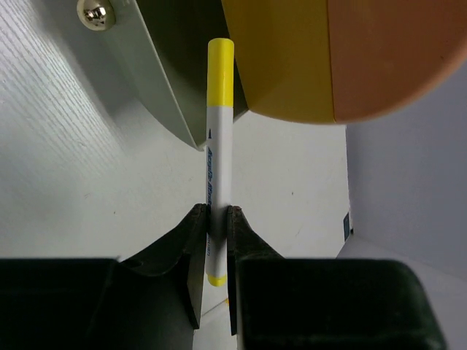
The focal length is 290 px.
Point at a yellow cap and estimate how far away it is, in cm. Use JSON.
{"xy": [220, 47], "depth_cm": 13.1}
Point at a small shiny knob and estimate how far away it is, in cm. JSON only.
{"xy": [96, 14], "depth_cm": 17.6}
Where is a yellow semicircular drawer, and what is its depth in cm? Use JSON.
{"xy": [279, 36], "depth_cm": 18.7}
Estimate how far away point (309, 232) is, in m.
0.652
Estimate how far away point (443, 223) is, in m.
0.674
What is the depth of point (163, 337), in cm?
6.0
